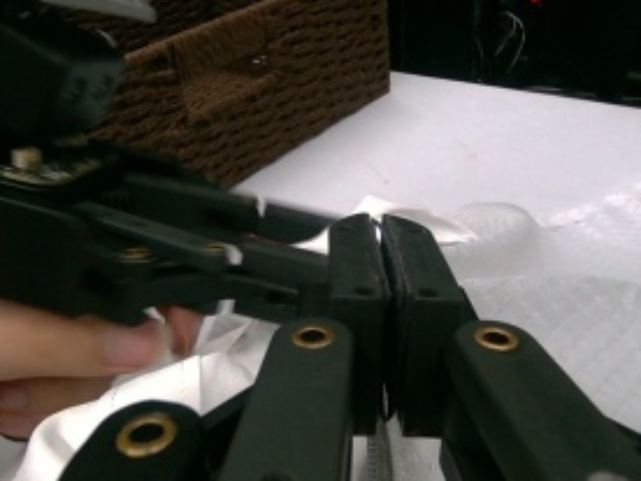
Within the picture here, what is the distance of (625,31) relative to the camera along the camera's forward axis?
1.336 m

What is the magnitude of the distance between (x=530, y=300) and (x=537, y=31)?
5.752 ft

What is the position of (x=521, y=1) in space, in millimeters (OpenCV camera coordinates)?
(677, -805, 1672)

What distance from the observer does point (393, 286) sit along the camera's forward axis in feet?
0.286

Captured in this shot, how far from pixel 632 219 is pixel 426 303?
0.890ft

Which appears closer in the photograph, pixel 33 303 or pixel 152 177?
pixel 33 303

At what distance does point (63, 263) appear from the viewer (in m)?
0.143

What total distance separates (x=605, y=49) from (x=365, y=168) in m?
1.402

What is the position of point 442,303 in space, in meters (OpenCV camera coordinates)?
(0.019, 0.009, 0.076)

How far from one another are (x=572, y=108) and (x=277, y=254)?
1.154ft

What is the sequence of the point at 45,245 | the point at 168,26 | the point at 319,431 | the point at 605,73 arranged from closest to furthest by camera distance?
the point at 319,431 < the point at 45,245 < the point at 168,26 < the point at 605,73

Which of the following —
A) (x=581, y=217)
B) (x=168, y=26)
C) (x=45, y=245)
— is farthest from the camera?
(x=168, y=26)

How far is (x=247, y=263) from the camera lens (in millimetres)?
159

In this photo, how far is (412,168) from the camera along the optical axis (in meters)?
0.377

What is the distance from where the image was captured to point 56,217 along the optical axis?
0.454 feet

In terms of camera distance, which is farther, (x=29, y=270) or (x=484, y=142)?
(x=484, y=142)

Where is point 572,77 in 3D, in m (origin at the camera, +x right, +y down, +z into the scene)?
(0.822, -0.530, 1.618)

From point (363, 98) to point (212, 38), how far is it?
17.7cm

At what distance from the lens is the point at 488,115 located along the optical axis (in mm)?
425

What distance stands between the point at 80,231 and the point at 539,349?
0.121 m

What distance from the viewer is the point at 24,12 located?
0.146 m

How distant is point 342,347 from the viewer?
0.069 m

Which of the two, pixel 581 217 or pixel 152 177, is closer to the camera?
pixel 152 177
